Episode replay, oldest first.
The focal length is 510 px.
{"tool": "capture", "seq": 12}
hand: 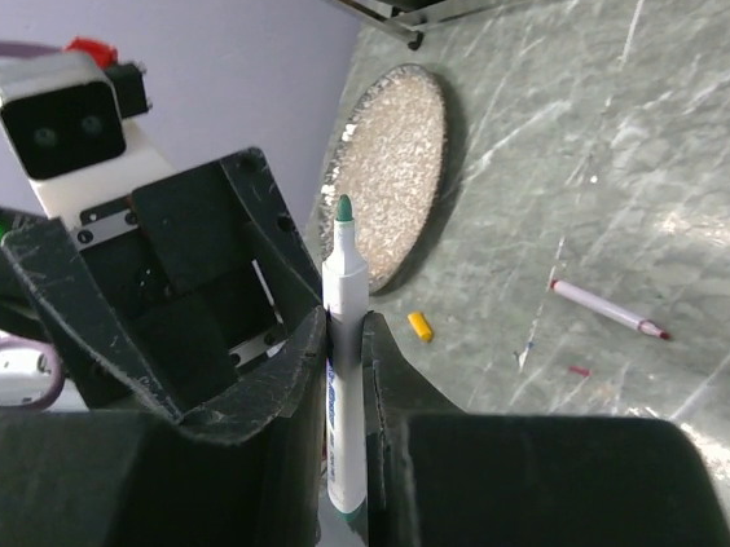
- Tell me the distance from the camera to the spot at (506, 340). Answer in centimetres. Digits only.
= 39.4
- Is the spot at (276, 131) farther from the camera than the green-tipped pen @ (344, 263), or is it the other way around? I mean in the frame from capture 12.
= spot at (276, 131)
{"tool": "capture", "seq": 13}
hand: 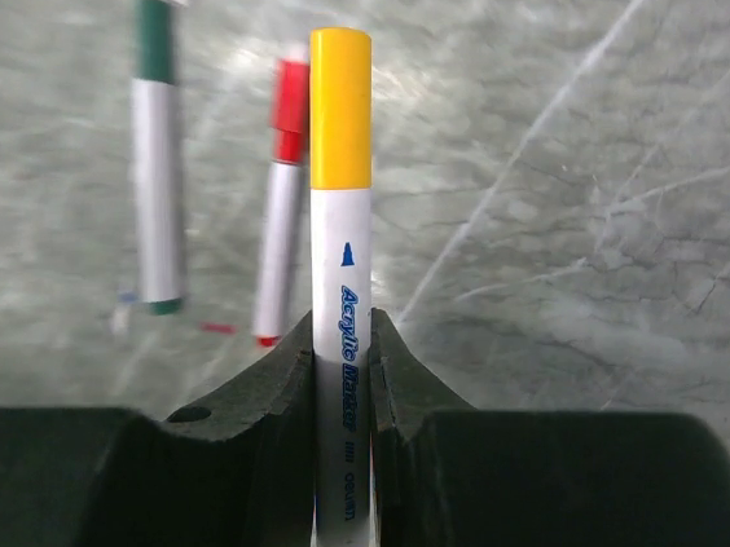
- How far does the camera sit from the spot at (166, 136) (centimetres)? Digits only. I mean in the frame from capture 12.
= 72.2
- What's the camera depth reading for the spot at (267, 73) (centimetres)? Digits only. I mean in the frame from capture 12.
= 75.8
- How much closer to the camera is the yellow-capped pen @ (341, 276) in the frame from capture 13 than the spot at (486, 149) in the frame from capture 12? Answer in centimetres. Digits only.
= 34.8
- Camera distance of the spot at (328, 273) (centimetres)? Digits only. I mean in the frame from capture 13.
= 10.6
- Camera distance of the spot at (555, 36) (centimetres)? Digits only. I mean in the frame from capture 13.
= 15.9
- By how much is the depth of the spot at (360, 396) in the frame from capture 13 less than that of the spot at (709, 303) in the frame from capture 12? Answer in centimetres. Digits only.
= 15.7
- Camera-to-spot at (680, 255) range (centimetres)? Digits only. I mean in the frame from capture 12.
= 28.8
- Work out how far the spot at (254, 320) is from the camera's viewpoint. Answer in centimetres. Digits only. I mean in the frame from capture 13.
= 20.7
